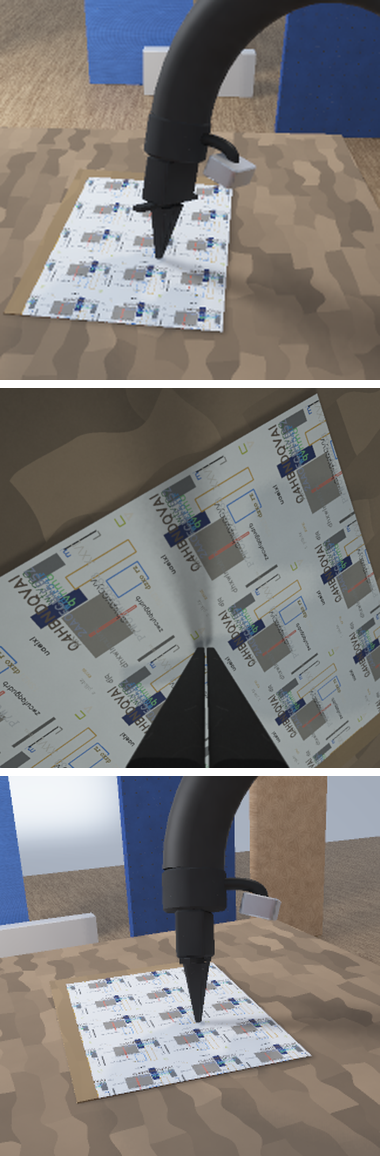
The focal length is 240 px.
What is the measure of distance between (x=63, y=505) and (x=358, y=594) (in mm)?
168

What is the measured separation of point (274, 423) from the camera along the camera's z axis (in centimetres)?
11.3

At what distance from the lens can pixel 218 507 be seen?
0.114 meters

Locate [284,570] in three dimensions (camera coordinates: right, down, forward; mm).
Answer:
(51, -4, 130)

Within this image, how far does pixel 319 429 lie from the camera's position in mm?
120

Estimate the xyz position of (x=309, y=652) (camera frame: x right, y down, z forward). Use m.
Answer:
(0.073, 0.045, 0.146)

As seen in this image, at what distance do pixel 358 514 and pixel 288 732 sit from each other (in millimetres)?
141

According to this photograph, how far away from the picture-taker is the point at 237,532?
119mm

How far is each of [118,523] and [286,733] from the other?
16.2 cm

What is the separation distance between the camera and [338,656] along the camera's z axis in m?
0.153

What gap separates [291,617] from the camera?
0.452ft

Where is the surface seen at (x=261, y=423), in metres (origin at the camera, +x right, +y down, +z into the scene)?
(0.034, -0.073, 0.113)

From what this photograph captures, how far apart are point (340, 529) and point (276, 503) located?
0.045 m

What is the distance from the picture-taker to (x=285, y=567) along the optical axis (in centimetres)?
13.0

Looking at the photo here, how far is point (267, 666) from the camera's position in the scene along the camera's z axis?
0.140 metres

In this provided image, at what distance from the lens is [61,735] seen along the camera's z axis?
116 mm
